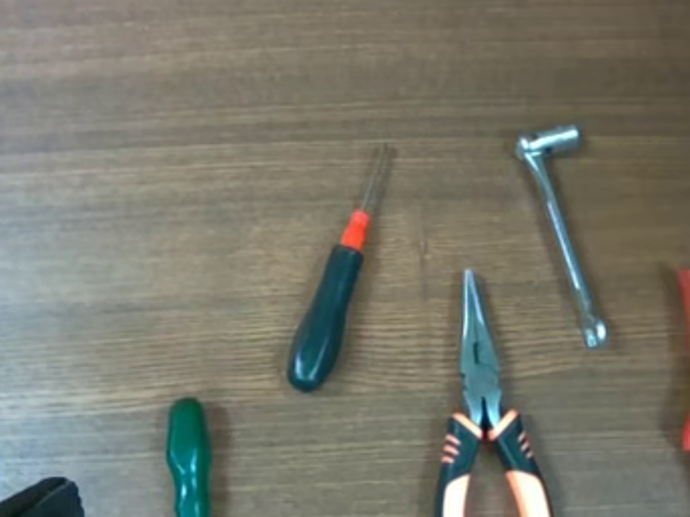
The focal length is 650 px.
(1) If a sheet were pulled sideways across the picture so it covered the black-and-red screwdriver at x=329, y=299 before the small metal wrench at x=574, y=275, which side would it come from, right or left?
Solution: left
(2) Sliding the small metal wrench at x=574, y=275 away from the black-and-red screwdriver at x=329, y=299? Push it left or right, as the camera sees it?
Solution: right
